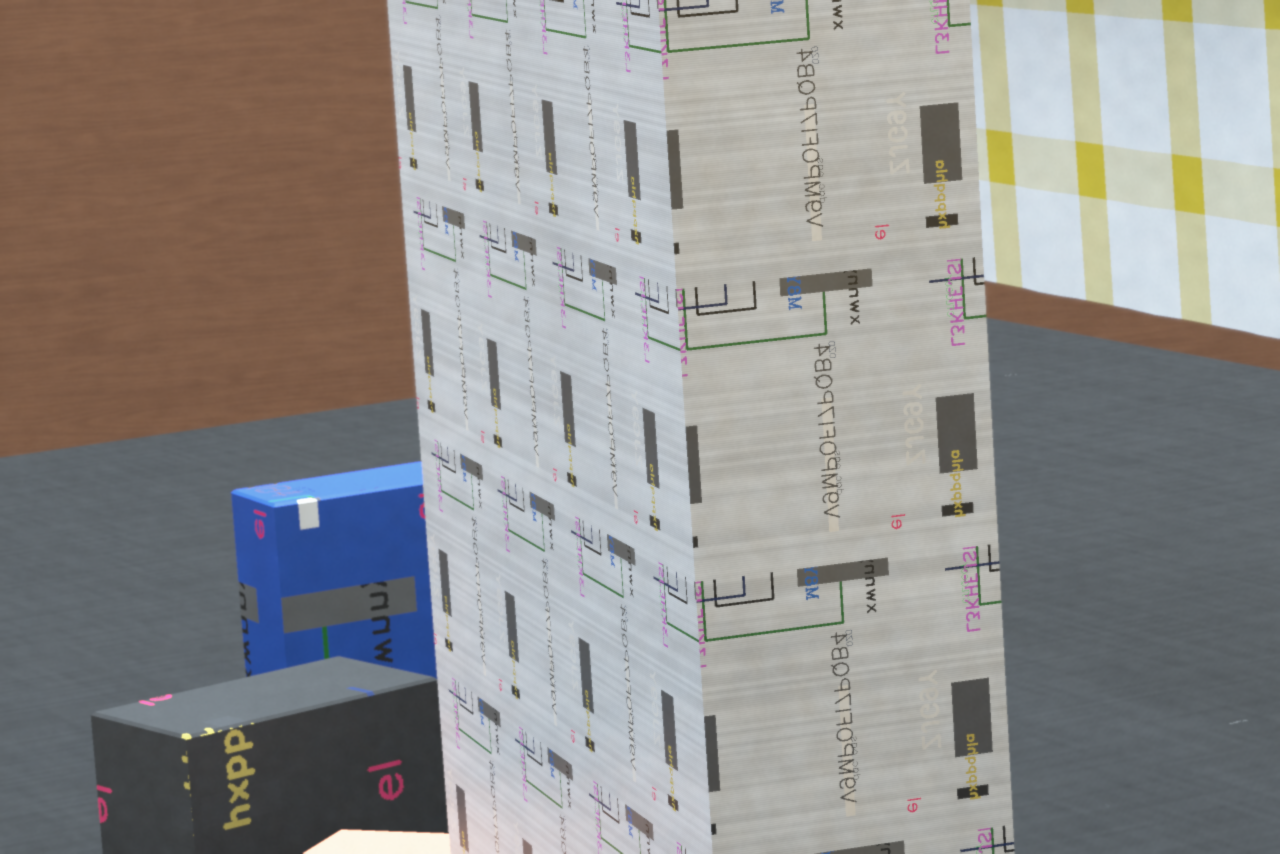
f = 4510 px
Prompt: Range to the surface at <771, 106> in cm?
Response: approx. 78.1 cm

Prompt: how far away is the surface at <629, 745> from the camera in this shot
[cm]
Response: approx. 84.0 cm

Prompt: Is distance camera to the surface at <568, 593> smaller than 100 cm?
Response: yes

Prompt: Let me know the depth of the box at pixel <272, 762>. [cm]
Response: approx. 110.8 cm

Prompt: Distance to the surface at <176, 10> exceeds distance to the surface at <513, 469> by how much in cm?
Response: approx. 316.3 cm

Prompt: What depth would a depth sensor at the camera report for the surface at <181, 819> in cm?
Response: approx. 109.8 cm

